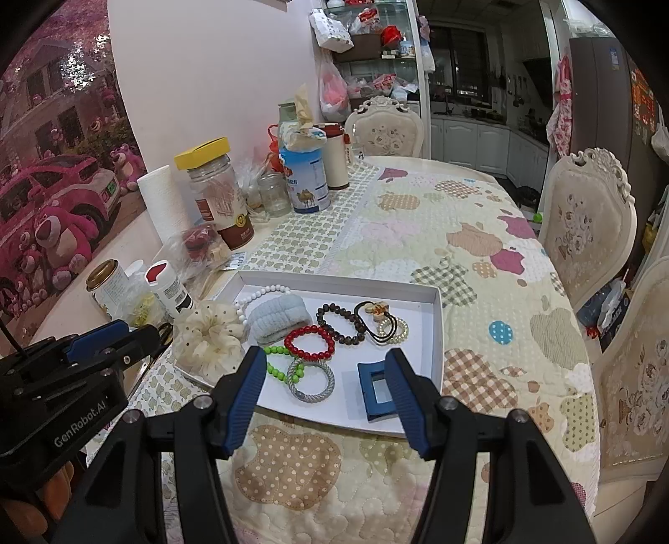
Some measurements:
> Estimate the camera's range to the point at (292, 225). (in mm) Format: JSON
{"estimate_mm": 598}
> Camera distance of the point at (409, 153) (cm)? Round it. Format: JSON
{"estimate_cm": 134}
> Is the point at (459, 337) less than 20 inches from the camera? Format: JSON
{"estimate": true}
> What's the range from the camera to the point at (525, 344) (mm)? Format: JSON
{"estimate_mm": 272}
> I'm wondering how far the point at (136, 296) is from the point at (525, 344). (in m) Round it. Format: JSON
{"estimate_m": 0.64}
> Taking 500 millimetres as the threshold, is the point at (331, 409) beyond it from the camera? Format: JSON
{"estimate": false}
